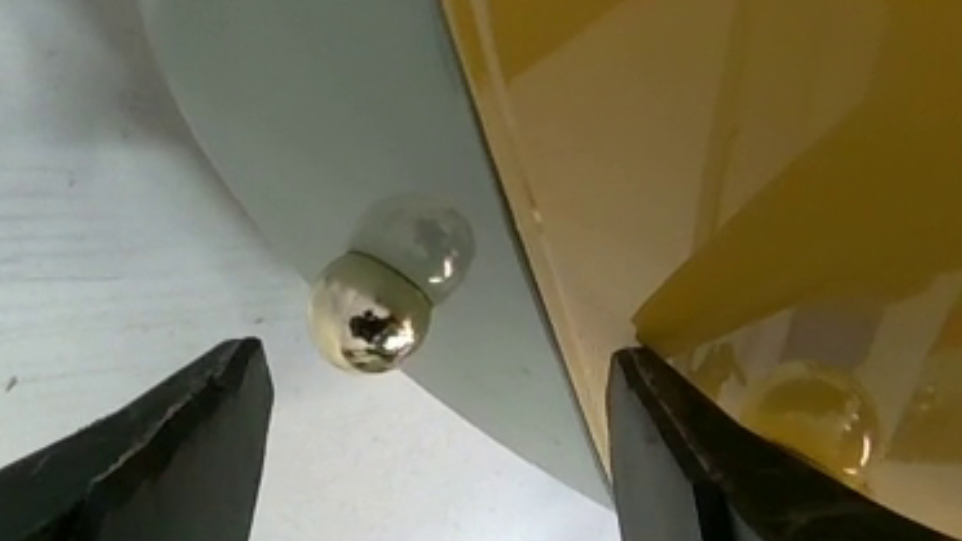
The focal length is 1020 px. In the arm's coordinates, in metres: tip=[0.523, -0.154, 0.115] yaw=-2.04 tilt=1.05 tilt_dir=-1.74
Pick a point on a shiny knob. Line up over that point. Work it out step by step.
Shiny knob: at (368, 311)
Where the gripper would land: (33, 198)
Offset right in the image ≈ 0.008 m
Offset up in the image ≈ -0.003 m
Image right, in the arm's axes = (cos(yaw), sin(yaw)) = (cos(-2.04), sin(-2.04)) = (-0.452, -0.892)
Image up, in the arm's axes = (-sin(yaw), cos(yaw)) = (0.892, -0.452)
Move = offset right × image right + offset up × image up = 0.008 × (-0.452, -0.892) + (-0.003) × (0.892, -0.452) = (-0.006, -0.006) m
New position = tip + move = (0.523, -0.154) + (-0.006, -0.006) = (0.517, -0.160) m
Distance to move = √((-0.006)² + (-0.006)²) = 0.008 m
Lined up before the move (within 0.02 m)? 0.008 < 0.02, so yes
